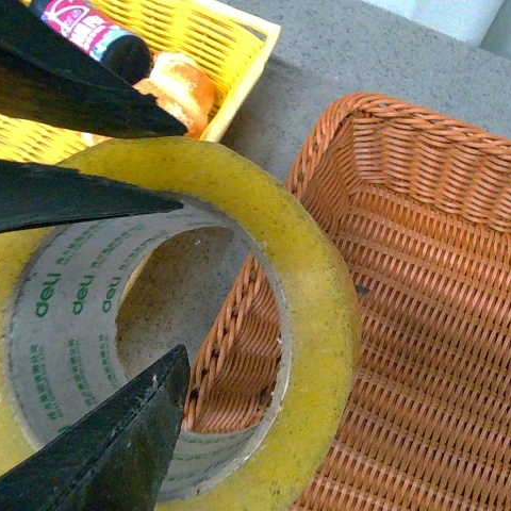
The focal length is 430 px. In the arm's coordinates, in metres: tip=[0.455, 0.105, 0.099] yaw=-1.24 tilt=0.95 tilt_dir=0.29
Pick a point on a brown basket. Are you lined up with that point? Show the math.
Brown basket: at (491, 249)
Where the gripper would land, going straight down: (353, 355)
Error right in the picture ≈ 0.127 m
Error up in the picture ≈ 0.114 m
Picture right, in the arm's axes = (cos(yaw), sin(yaw)) = (cos(-1.24), sin(-1.24)) = (0.325, -0.946)
Picture up, in the arm's axes = (-sin(yaw), cos(yaw)) = (0.946, 0.325)
Move = error right × picture right + error up × picture up = 0.127 × (0.325, -0.946) + 0.114 × (0.946, 0.325) = (0.149, -0.083) m
Goal = tip + move = (0.455, 0.105) + (0.149, -0.083) = (0.604, 0.022) m
Length of the move = √(0.149² + (-0.083)²) = 0.171 m
Lined up (within 0.02 m)? 0.171 ≥ 0.02, so no
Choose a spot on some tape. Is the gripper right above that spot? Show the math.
Tape: at (53, 282)
Where the gripper would land, going straight down: (353, 355)
Error right in the picture ≈ -0.086 m
Error up in the picture ≈ 0.023 m
Picture right, in the arm's axes = (cos(yaw), sin(yaw)) = (cos(-1.24), sin(-1.24)) = (0.325, -0.946)
Picture up, in the arm's axes = (-sin(yaw), cos(yaw)) = (0.946, 0.325)
Move = error right × picture right + error up × picture up = -0.086 × (0.325, -0.946) + 0.023 × (0.946, 0.325) = (-0.006, 0.089) m
Goal = tip + move = (0.455, 0.105) + (-0.006, 0.089) = (0.449, 0.194) m
Length of the move = √((-0.006)² + 0.089²) = 0.089 m
Lined up (within 0.02 m)? 0.089 ≥ 0.02, so no
